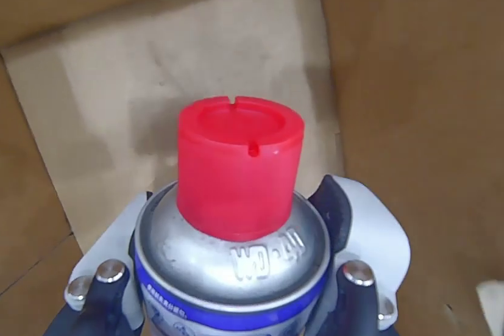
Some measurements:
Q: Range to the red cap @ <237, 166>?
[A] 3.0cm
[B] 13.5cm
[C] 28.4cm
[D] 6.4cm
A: [D] 6.4cm
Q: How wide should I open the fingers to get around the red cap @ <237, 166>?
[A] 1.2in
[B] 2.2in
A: [A] 1.2in
